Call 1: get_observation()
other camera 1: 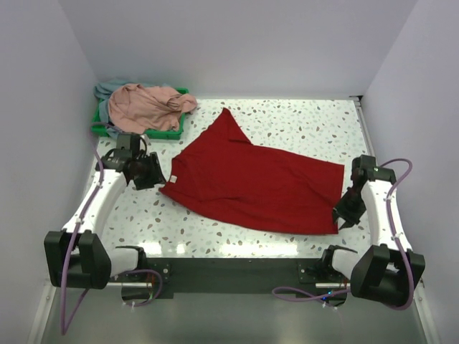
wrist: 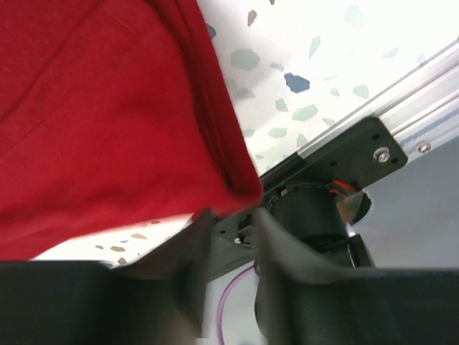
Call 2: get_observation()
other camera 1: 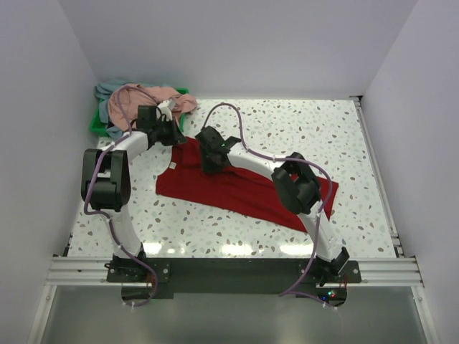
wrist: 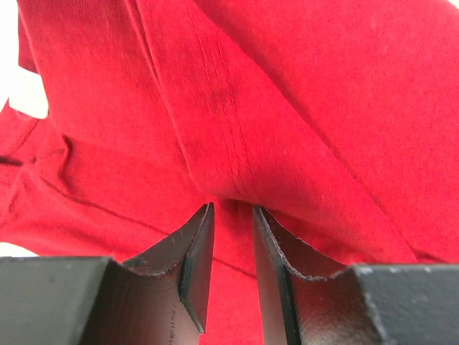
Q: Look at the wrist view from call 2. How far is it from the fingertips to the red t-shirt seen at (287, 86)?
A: 6.8 centimeters
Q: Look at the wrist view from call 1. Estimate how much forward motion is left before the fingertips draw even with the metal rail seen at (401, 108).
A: 10.3 centimeters
